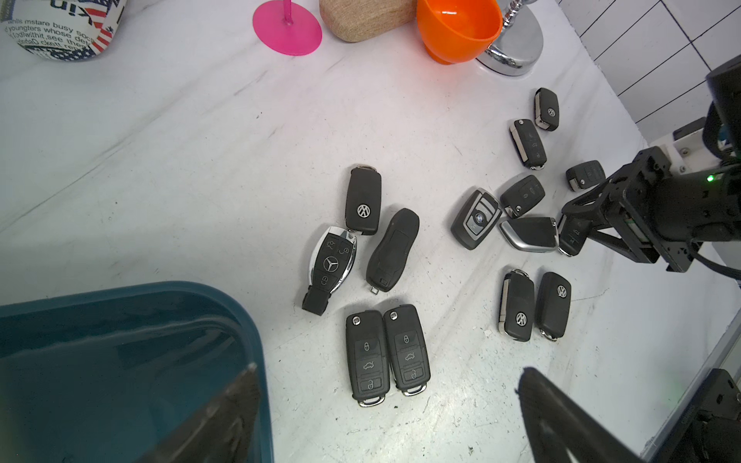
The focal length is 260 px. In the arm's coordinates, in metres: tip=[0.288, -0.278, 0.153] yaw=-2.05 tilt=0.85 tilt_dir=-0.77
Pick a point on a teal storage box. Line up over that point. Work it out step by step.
Teal storage box: pixel (168, 288)
Spot straight below the gripper: (333, 350)
Error right in the picture ≈ -0.101 m
Error up in the picture ≈ 0.036 m
Picture right, in the arm's axes = (cos(yaw), sin(yaw)) = (cos(-2.05), sin(-2.05)) = (-0.461, -0.887)
Picture up, in the arm's axes = (-sin(yaw), cos(yaw)) = (0.887, -0.461)
Move = error right × picture right + error up × picture up = -0.101 × (-0.461, -0.887) + 0.036 × (0.887, -0.461) = (0.078, 0.073) m
Target = tip + move = (0.288, -0.278) + (0.078, 0.073) = (0.366, -0.205) m
Length of the move = √(0.078² + 0.073²) = 0.107 m
Lined up before moving (within 0.02 m)? 0.107 ≥ 0.02, so no
